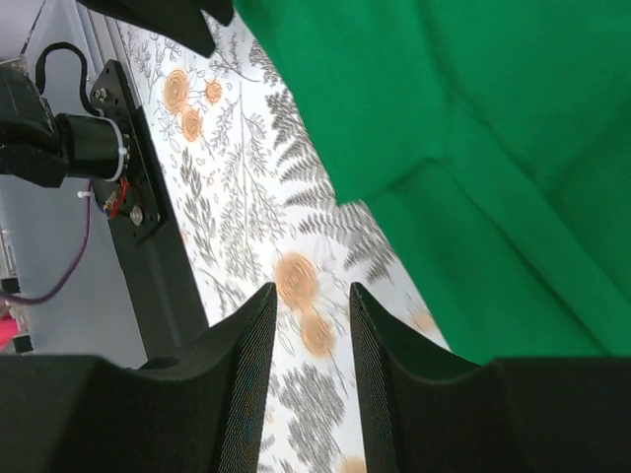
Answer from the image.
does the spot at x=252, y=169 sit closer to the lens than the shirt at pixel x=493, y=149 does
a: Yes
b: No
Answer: b
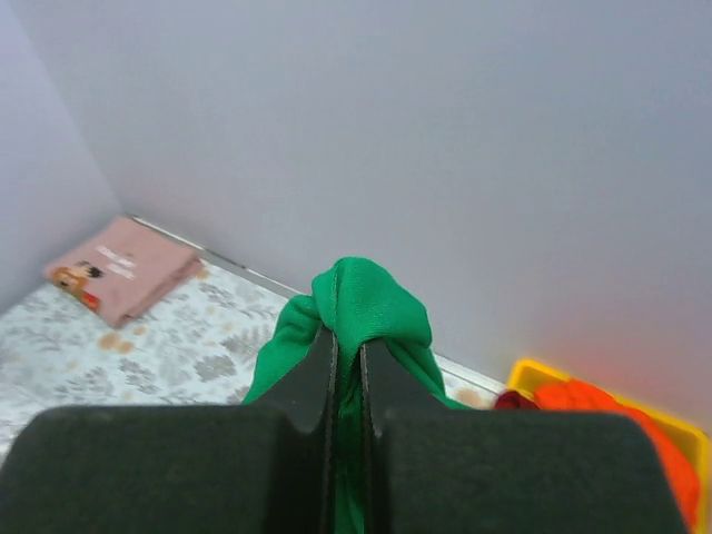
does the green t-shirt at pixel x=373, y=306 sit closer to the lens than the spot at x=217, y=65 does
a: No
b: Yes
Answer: b
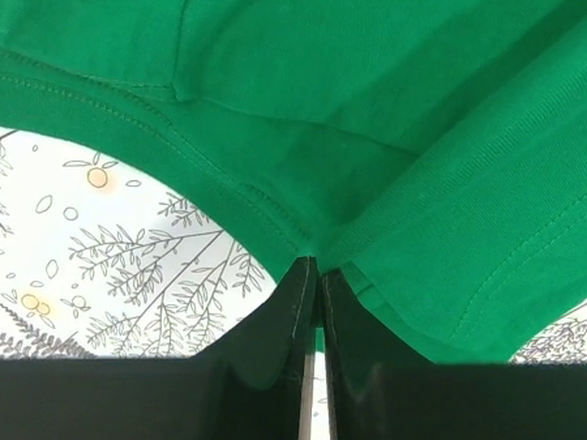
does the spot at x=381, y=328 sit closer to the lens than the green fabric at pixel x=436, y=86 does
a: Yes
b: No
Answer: a
